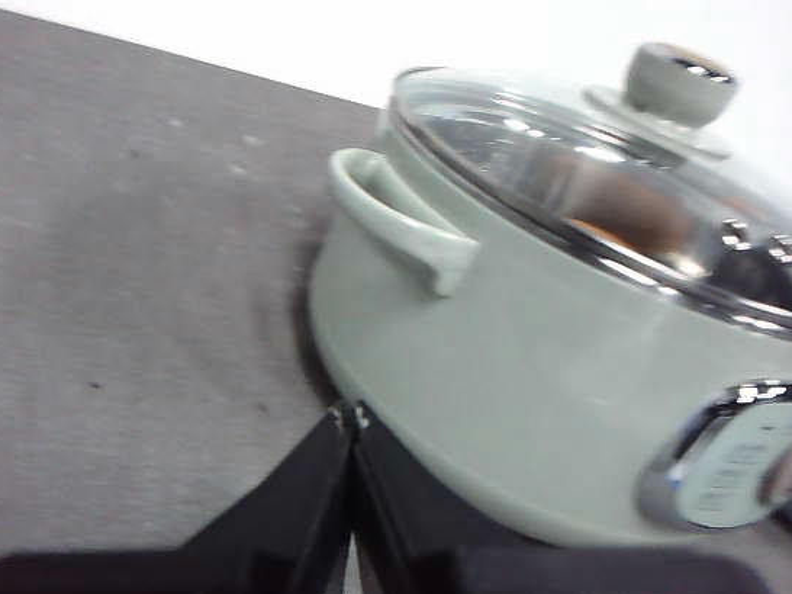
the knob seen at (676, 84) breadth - 3.0cm
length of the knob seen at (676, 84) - 4.3cm
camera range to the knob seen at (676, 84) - 27.3cm
